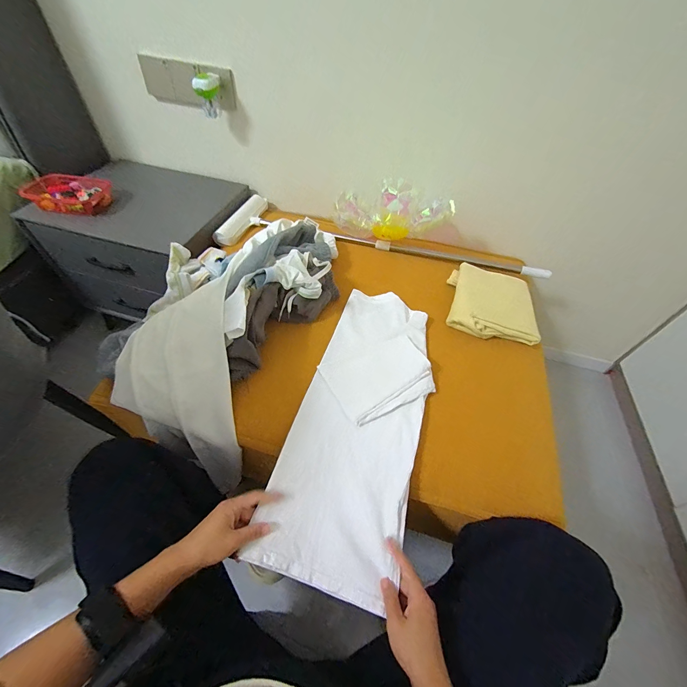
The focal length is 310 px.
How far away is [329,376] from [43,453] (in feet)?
2.313

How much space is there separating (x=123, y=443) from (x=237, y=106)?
841 millimetres

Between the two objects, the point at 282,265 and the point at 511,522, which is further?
the point at 282,265

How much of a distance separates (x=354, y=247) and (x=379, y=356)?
37.2 cm

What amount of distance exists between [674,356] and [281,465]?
45.38 inches

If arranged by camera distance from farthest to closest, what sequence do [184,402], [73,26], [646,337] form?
[646,337] > [73,26] > [184,402]

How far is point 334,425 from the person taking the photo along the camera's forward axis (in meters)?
0.544

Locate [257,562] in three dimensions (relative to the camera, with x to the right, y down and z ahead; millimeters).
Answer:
(-115, 291, 418)

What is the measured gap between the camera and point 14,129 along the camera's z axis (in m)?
0.797

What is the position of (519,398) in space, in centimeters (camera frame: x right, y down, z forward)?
(33.7, 10.6, 60.2)

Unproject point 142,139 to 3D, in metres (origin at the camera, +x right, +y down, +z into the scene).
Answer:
(-0.642, -0.654, 1.006)

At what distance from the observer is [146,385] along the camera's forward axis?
0.528m

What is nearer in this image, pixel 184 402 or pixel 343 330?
pixel 184 402

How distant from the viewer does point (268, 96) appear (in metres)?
1.075

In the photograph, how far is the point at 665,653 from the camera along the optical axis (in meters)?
0.723

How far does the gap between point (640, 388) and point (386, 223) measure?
3.169 feet

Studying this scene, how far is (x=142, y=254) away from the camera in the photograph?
37.38 inches

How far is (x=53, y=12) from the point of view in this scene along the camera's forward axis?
77.5cm

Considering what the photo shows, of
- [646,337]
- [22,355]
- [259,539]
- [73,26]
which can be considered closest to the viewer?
[259,539]

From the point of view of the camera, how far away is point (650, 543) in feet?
2.663

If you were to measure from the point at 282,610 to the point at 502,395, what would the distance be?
655 mm

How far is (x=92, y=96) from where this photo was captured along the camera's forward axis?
884mm
